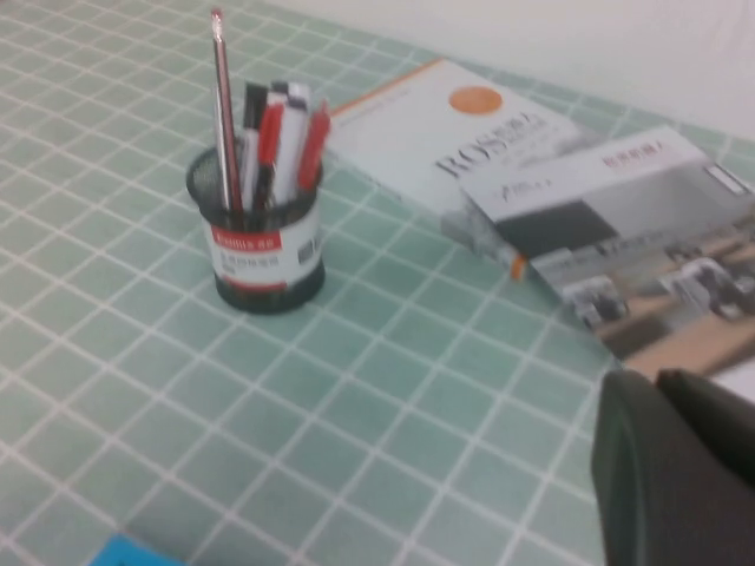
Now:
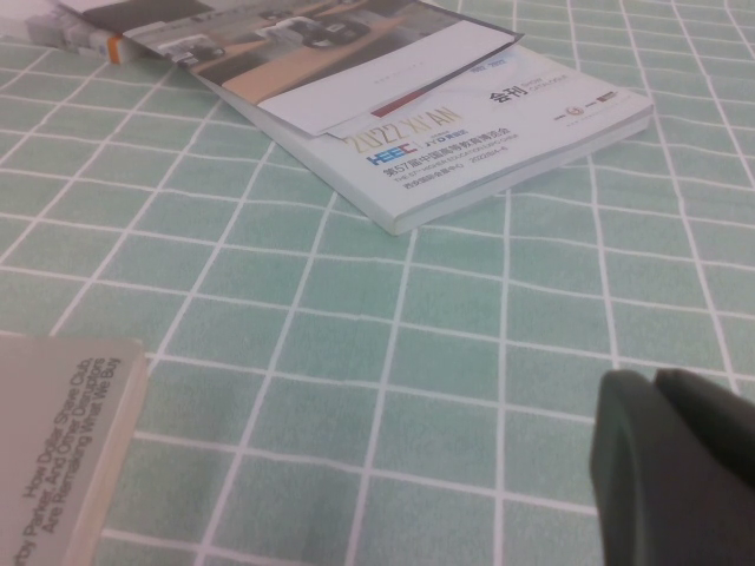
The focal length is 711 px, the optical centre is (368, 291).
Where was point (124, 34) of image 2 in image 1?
[530, 262]
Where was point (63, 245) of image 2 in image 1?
[464, 535]
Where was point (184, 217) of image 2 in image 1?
[573, 529]
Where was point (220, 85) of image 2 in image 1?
[621, 361]
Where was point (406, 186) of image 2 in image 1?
out of view
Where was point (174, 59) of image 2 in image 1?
[577, 312]
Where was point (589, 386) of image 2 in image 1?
out of view
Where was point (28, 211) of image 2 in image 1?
[437, 477]
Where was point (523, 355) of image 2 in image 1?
out of view
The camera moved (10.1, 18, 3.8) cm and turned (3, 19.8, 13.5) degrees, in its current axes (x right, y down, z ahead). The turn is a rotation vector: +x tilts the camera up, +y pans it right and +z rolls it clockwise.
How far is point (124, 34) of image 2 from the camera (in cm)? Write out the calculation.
In image 1: (530, 262)
Lens distortion: small
Corrected for the turn = (530, 262) rotated by (-3, -19.8, -13.5) degrees = (277, 292)
Disparity in y = 292 - 34 = 258 px
Pixels from centre = 292 - 291 = 1 px
Depth = (focal length × move down - pixels from centre × move ahead) / disparity = (711 × 18 - 1 × 3.8) / 258 = (12798 - 3.8) / 258 = 12794.2 / 258 = 49.6 cm
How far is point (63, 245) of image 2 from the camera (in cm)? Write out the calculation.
In image 1: (464, 535)
Lens distortion: small
Corrected for the turn = (464, 535) rotated by (-3, -19.8, -13.5) degrees = (278, 577)
Disparity in y = 577 - 245 = 332 px
Pixels from centre = 577 - 291 = 286 px
Depth = (focal length × move down - pixels from centre × move ahead) / disparity = (711 × 18 - 286 × 3.8) / 332 = (12798 - 1086.8) / 332 = 11711.2 / 332 = 35.3 cm
